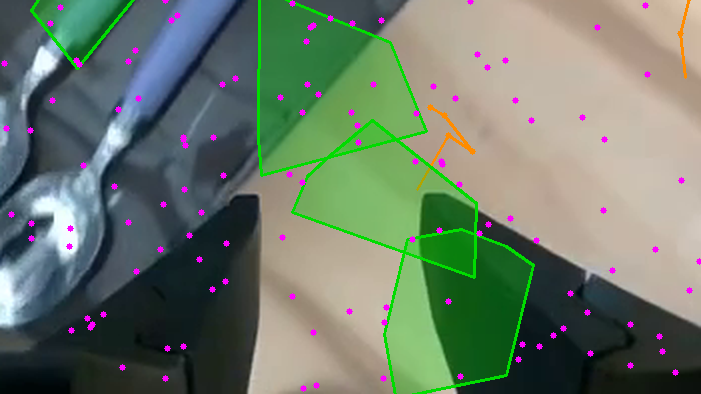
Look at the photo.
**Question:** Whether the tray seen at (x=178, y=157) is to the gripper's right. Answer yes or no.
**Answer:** No.

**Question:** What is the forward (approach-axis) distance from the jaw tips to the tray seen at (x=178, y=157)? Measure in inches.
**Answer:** 4.1 in.

